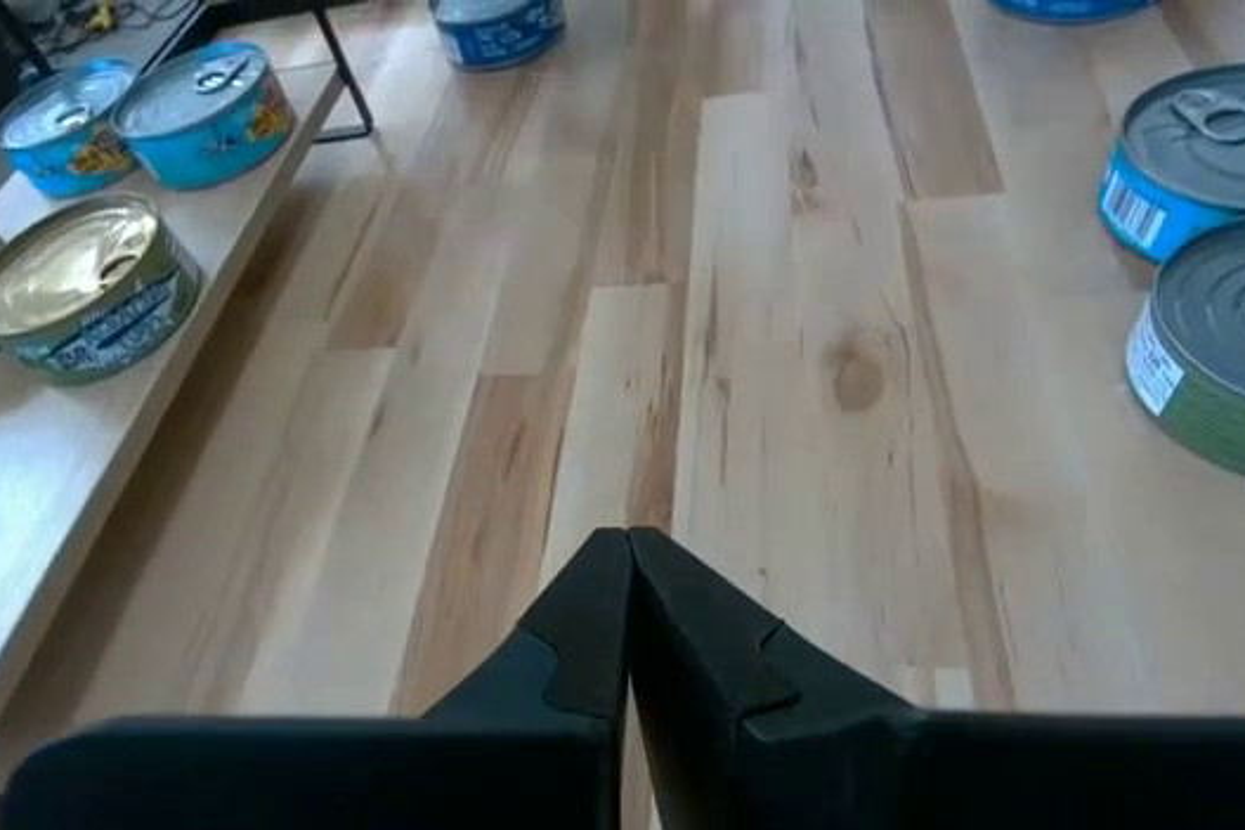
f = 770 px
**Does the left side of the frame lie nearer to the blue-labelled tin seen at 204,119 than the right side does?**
Yes

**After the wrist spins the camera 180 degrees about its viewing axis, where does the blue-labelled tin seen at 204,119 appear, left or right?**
Right

